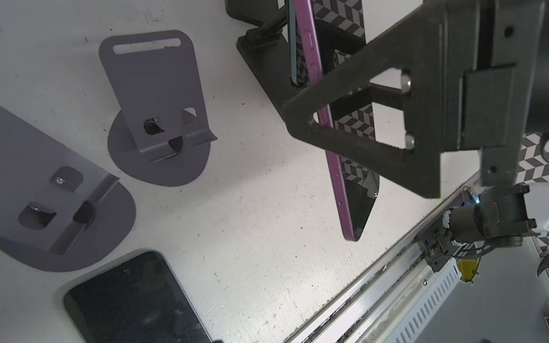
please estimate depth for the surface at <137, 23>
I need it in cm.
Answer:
34.9 cm
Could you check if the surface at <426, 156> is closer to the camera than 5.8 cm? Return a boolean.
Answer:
False
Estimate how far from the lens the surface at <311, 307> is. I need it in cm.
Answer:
32.2 cm
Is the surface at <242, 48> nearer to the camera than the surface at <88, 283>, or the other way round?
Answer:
The surface at <88, 283>
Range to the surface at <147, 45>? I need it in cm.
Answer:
23.4 cm
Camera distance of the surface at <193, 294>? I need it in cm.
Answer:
28.7 cm
